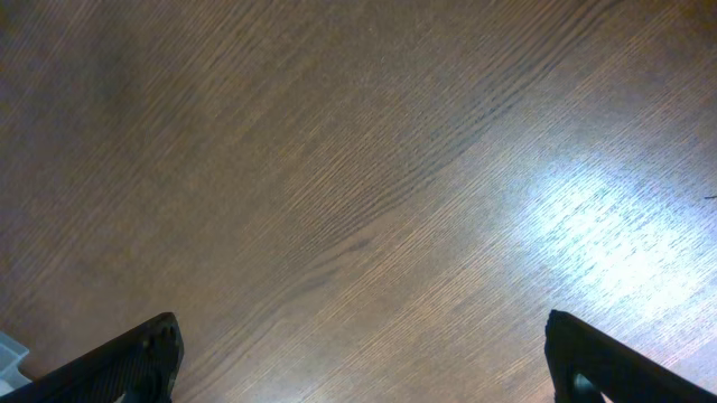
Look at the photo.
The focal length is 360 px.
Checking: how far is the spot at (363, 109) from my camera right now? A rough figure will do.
The depth is 0.28 m.
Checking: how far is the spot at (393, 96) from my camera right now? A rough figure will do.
The depth is 0.28 m.
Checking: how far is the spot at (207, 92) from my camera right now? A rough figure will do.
The depth is 0.28 m.
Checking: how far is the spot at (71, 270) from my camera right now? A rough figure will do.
The depth is 0.32 m.
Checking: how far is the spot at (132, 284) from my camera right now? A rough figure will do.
The depth is 0.32 m.
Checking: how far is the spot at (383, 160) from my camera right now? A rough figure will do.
The depth is 0.29 m.
